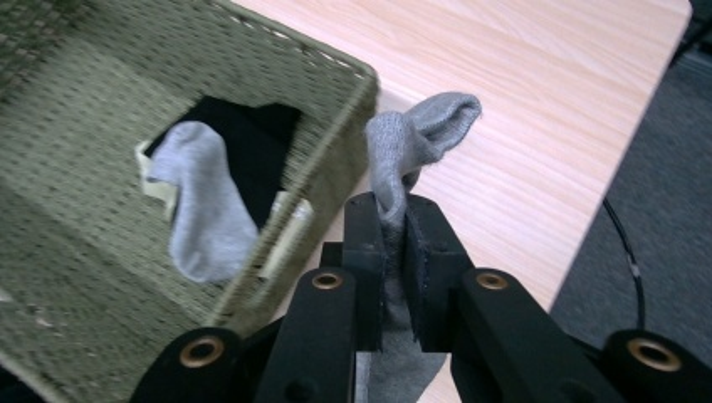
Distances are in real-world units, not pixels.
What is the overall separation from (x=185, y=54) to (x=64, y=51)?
0.14m

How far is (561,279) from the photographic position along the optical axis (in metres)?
0.30

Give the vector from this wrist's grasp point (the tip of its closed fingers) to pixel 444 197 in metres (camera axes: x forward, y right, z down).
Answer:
(0.215, 0.071, -0.010)

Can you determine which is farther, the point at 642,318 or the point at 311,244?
the point at 642,318

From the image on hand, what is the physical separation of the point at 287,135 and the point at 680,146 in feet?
3.75

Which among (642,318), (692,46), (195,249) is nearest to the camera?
(195,249)

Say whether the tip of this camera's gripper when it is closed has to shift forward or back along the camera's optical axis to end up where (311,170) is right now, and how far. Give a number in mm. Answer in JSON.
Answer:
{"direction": "forward", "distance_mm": 104}

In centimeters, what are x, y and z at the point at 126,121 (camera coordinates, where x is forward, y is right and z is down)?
(37.2, -23.4, -8.1)

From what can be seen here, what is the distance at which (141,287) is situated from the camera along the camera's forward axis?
1.067ft

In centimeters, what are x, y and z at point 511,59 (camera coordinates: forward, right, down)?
(35.5, 15.3, -13.8)

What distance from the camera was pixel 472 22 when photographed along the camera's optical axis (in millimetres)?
369

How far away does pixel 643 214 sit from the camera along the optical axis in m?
0.95

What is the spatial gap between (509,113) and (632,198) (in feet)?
2.81

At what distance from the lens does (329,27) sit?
1.251ft

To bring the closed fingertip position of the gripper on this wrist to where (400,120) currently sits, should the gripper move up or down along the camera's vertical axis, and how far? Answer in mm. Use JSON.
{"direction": "up", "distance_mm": 31}

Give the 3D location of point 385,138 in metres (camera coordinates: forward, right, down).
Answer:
(0.110, 0.009, -0.019)

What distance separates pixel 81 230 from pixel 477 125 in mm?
388

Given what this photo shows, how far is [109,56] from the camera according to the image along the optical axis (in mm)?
394

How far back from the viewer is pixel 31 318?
0.824 ft

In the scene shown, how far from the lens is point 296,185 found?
0.700ft

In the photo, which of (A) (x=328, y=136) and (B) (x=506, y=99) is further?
(B) (x=506, y=99)

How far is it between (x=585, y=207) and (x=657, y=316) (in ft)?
2.77

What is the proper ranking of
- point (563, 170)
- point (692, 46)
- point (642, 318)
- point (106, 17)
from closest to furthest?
point (563, 170) < point (106, 17) < point (642, 318) < point (692, 46)

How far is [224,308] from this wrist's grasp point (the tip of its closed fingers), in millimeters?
133

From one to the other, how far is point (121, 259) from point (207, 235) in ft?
0.39

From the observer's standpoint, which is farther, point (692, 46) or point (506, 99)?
point (692, 46)

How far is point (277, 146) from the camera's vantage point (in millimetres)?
336
